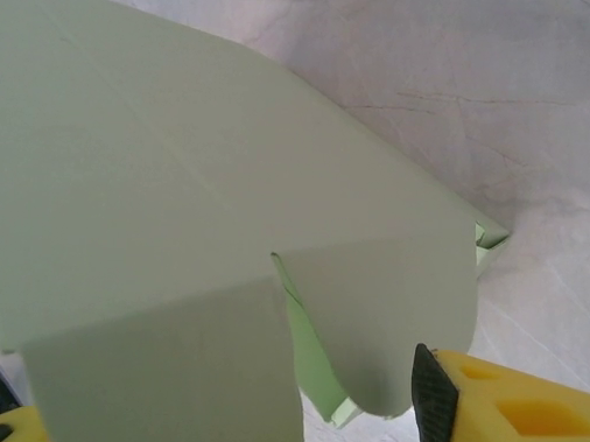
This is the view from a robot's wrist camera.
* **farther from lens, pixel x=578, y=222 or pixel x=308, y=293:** pixel x=578, y=222
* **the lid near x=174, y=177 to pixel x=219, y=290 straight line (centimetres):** 2.9
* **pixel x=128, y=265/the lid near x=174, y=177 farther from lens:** lid near x=174, y=177
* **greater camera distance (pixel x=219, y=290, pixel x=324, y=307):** pixel x=324, y=307
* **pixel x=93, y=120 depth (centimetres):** 9.0
